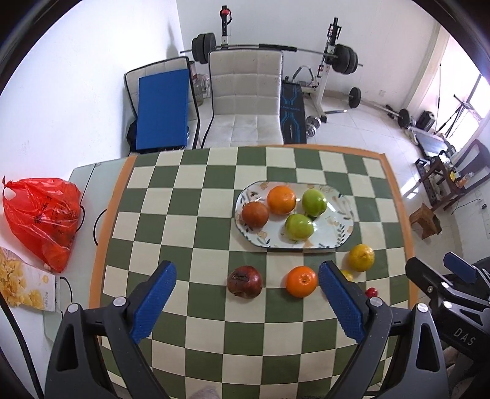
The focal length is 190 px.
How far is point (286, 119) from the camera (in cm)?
143.4
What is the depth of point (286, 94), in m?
1.538
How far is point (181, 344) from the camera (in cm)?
30.1
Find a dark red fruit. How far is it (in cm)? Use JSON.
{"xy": [255, 214], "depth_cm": 36.4}
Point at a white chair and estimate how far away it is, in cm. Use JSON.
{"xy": [245, 101], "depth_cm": 97.3}
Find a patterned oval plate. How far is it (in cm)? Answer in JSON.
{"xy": [334, 236], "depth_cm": 39.0}
